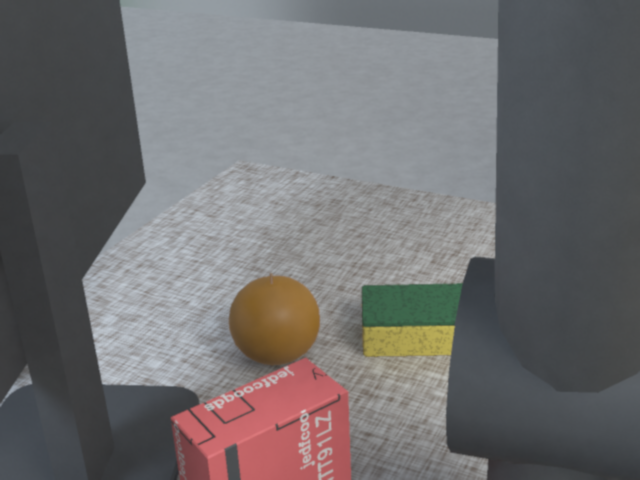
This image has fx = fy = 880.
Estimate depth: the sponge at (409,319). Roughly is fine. 78 centimetres
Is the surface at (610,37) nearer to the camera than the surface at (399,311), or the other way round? The surface at (610,37)
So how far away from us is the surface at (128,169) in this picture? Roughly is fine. 80 centimetres
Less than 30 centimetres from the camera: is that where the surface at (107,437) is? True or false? False
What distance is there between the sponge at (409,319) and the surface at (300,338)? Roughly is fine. 10 centimetres
